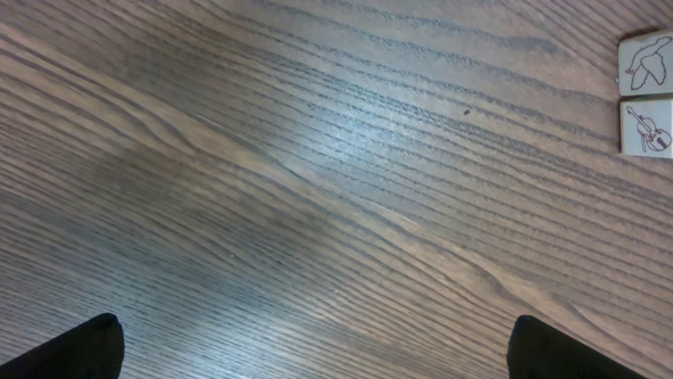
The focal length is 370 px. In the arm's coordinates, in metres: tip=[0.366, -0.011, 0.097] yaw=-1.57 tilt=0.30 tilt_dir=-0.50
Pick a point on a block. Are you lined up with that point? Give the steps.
Block: pixel (646, 50)
Spot straight below the gripper: (279, 230)
Offset right in the image ≈ 0.184 m
Offset up in the image ≈ 0.094 m
Image right, in the arm's axes = (cos(yaw), sin(yaw)) = (cos(-1.57), sin(-1.57)) = (0.001, -1.000)
Image up, in the arm's axes = (-sin(yaw), cos(yaw)) = (1.000, 0.001)
Move = offset right × image right + offset up × image up = 0.184 × (0.001, -1.000) + 0.094 × (1.000, 0.001) = (0.094, -0.184) m
New position = tip + move = (0.366, -0.011) + (0.094, -0.184) = (0.460, -0.195) m
Length of the move = √(0.094² + (-0.184)²) = 0.207 m
Lined up (within 0.02 m)? 0.207 ≥ 0.02, so no
